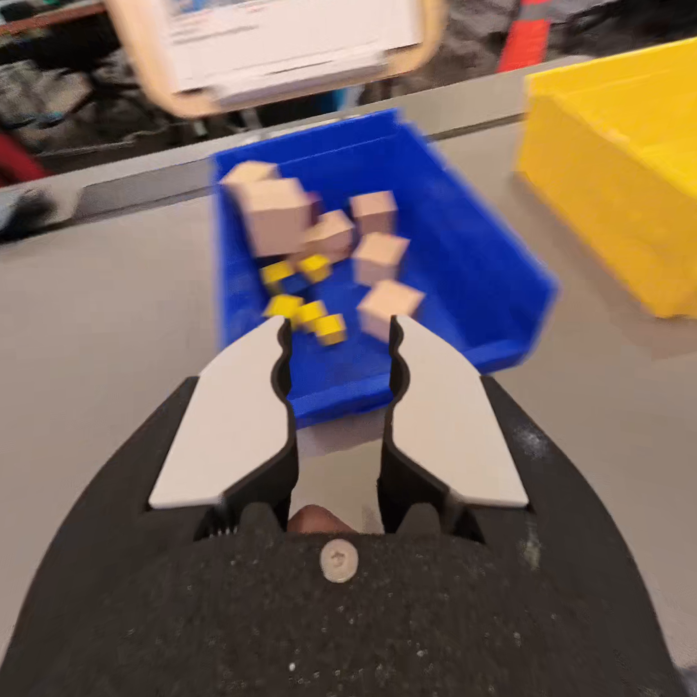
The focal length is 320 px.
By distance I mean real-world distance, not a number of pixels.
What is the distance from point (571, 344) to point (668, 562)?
16.0 cm

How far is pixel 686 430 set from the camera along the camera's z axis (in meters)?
0.240

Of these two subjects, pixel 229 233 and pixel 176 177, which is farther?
pixel 176 177

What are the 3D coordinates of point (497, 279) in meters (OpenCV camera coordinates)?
(0.114, -0.053, 0.242)

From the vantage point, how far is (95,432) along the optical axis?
0.941 feet

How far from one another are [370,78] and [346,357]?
0.339 metres

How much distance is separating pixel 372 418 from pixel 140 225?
17.31 inches

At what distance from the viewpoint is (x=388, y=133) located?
353 mm

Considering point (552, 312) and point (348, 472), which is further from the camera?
point (552, 312)

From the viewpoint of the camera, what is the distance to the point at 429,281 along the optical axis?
0.339 meters

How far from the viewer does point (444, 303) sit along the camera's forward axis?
1.049 feet

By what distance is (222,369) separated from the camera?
0.311ft

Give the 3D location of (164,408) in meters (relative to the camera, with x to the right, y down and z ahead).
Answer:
(-0.047, 0.016, 0.081)

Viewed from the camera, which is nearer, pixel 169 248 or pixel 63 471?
pixel 63 471

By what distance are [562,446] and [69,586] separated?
0.935 feet

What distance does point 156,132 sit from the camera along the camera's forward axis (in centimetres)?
214.8

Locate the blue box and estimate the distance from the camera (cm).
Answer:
(456,226), 27.8 cm

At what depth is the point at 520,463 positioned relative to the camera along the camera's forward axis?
0.069m
